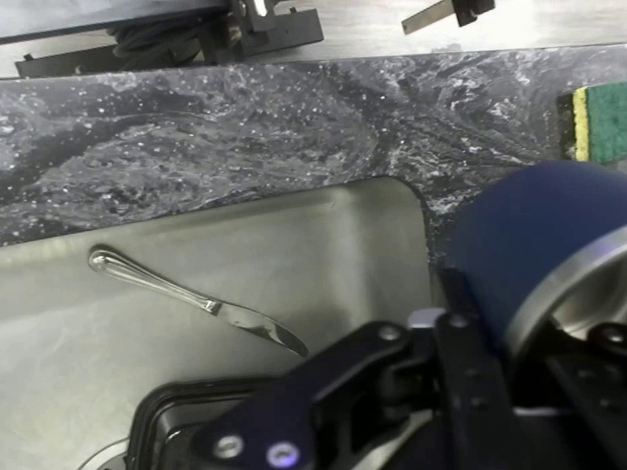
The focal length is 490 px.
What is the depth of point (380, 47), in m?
1.386
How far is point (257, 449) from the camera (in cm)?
8.3
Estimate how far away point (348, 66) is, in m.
0.352
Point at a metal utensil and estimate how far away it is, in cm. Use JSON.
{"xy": [106, 261], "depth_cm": 40.6}
